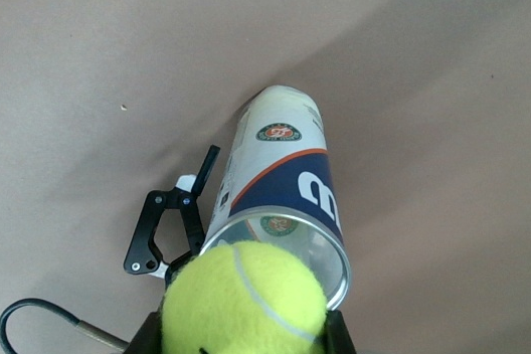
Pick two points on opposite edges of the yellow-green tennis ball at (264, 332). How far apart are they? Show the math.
Physical size ≈ 5.4 cm
Endpoints: (162, 332), (322, 332)
Apparent size = 322 - 162 = 160 px
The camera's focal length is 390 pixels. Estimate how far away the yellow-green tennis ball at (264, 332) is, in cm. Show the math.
Depth = focal length * physical size / apparent size = 390 * 5.4 / 160 = 13.2 cm
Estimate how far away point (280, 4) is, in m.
0.31
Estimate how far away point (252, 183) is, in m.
0.19
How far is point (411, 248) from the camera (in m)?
0.45
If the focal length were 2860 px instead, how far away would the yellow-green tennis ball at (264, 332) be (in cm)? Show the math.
Depth = focal length * physical size / apparent size = 2860 * 5.4 / 160 = 96.5 cm
